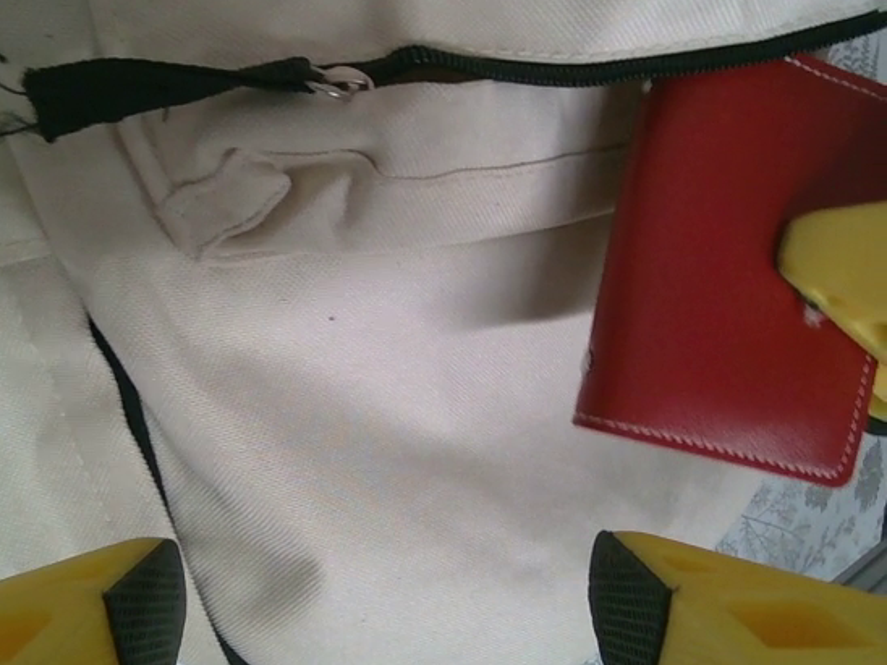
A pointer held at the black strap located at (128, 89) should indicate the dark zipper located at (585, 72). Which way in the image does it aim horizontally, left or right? Right.
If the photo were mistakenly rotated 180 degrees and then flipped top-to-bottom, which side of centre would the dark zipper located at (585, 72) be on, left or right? Left.
